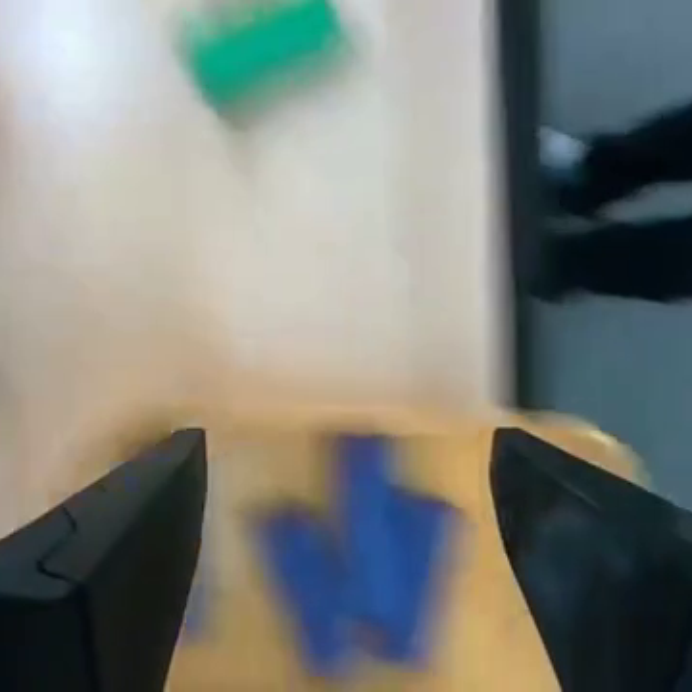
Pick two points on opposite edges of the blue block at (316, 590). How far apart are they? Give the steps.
Real span ≈ 2.7 cm
Edge pixels: (284, 603), (343, 581)
Span in pixels = √((343 − 284)² + (603 − 581)²) = 63 px
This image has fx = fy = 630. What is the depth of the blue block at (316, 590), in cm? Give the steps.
Depth = focal length × real span / span in pixels = 630 × 2.7 / 63 = 27.0 cm
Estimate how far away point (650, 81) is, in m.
1.307
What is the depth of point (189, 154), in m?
0.252
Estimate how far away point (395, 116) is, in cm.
27.5
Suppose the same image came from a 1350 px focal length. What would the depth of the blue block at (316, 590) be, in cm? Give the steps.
Depth = focal length × real span / span in pixels = 1350 × 2.7 / 63 = 57.9 cm
